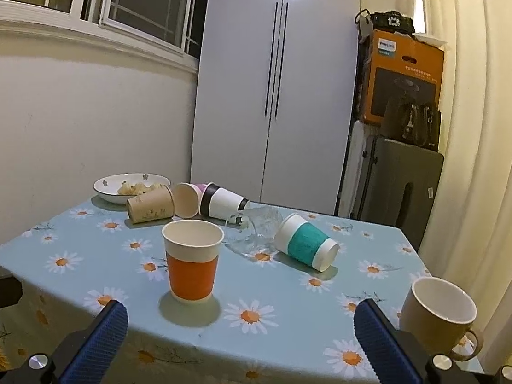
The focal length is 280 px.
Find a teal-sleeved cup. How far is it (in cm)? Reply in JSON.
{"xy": [307, 242], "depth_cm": 43.6}
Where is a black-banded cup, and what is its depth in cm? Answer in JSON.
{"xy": [223, 201], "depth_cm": 57.6}
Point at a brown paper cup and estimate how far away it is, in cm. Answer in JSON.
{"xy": [150, 204], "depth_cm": 53.7}
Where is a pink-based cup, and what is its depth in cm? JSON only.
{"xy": [188, 200], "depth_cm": 58.3}
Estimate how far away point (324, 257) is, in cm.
42.3
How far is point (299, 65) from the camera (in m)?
1.51
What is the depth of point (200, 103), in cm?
174.0
